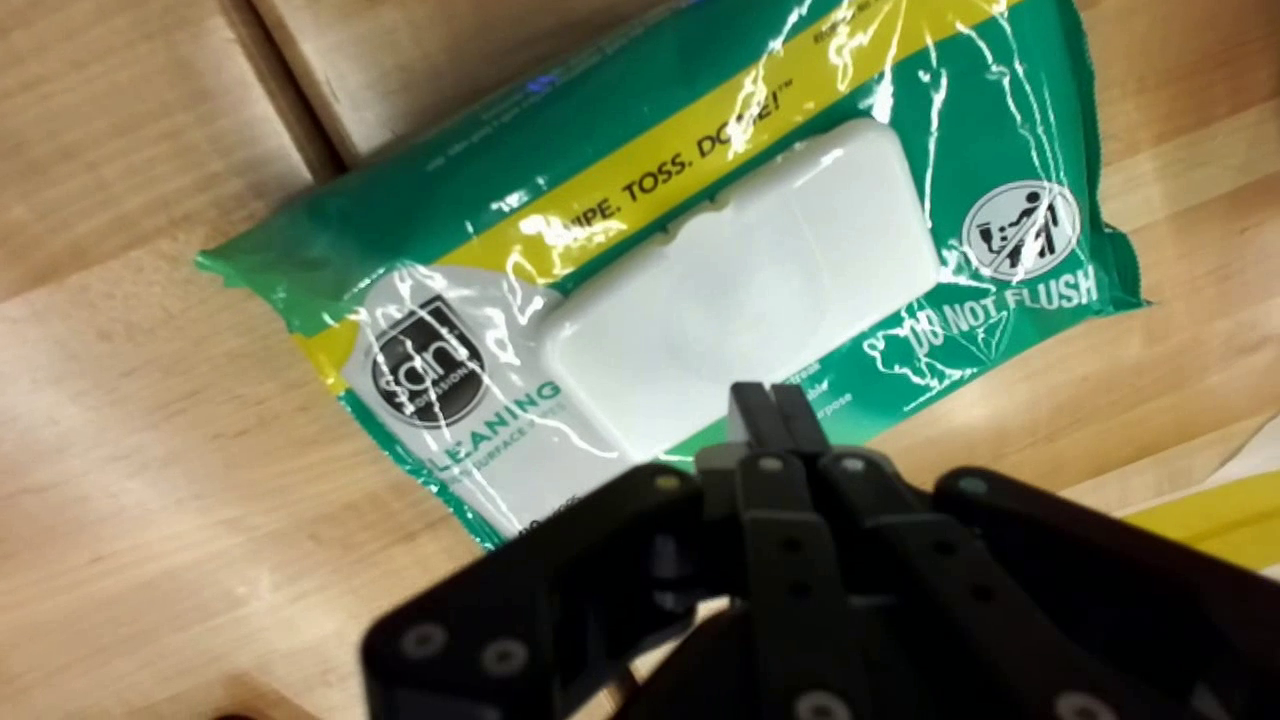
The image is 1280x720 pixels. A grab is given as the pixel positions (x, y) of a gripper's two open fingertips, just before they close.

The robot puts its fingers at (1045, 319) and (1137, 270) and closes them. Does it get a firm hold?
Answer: Yes

